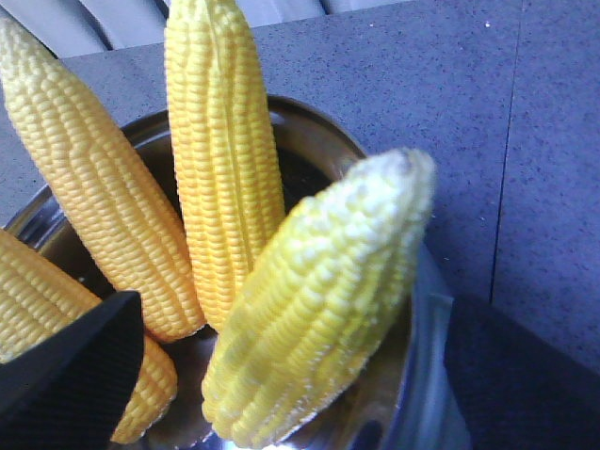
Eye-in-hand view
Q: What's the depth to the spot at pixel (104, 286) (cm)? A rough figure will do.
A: 28 cm.
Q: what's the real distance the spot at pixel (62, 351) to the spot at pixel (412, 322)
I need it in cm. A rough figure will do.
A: 10 cm.
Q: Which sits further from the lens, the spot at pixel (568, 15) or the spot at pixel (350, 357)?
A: The spot at pixel (568, 15).
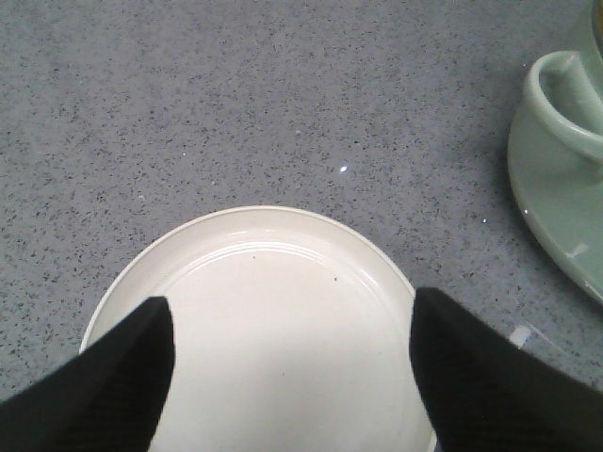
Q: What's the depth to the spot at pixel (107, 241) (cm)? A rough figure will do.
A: 33 cm.
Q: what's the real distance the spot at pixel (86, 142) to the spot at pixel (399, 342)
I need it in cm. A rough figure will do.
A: 28 cm.
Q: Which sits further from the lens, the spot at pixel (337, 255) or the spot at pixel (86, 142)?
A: The spot at pixel (86, 142).
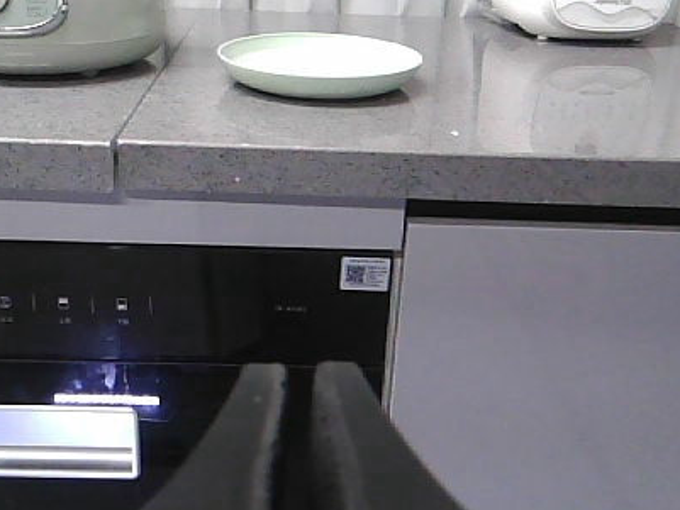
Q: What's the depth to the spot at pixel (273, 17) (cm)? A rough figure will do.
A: 117 cm.
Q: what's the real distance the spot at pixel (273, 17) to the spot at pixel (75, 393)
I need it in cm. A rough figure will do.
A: 65 cm.
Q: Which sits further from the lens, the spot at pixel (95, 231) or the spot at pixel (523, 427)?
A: The spot at pixel (523, 427).
